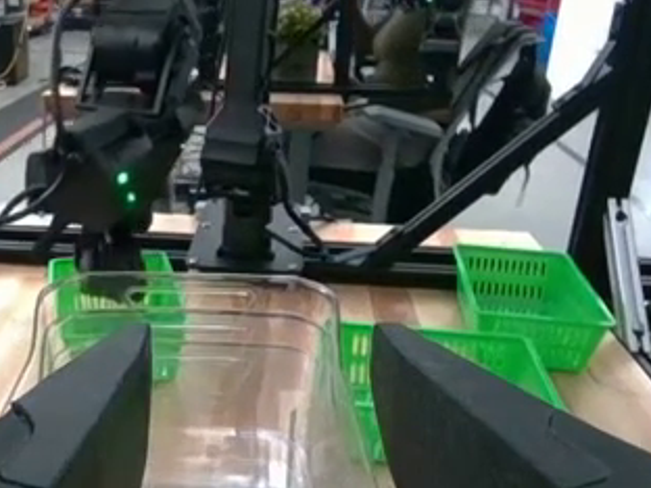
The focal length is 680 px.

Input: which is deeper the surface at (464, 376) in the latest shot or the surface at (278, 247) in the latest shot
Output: surface at (278, 247) in the latest shot
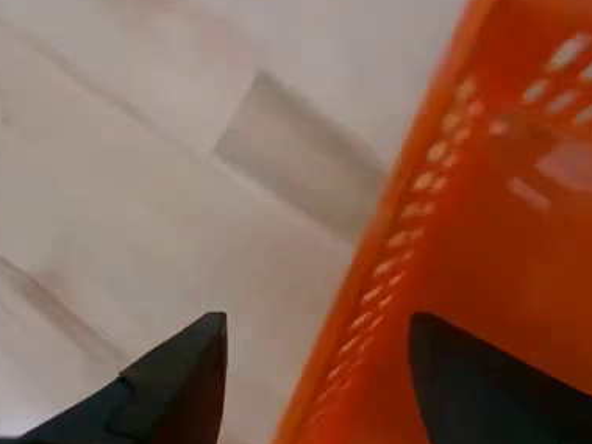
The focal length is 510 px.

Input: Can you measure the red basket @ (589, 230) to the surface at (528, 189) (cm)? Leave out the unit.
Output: 2.0
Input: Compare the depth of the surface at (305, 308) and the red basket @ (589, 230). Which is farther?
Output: surface at (305, 308)
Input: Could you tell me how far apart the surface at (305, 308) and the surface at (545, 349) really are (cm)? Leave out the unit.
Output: 7.4
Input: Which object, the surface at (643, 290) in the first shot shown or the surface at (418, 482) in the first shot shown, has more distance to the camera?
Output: surface at (643, 290) in the first shot shown
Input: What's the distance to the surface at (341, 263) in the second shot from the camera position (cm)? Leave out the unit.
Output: 16.5
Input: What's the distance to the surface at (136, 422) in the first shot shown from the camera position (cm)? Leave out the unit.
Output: 8.8
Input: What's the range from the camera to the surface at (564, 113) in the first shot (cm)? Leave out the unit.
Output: 71.1
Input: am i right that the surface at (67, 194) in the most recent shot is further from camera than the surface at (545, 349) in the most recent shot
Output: yes
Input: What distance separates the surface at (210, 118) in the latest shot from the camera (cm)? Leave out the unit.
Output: 17.4
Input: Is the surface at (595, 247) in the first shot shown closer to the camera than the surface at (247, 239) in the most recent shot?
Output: no
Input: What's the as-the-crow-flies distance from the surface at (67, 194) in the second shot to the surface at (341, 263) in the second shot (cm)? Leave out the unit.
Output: 10.9
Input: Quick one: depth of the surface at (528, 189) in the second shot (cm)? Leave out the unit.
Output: 14.6
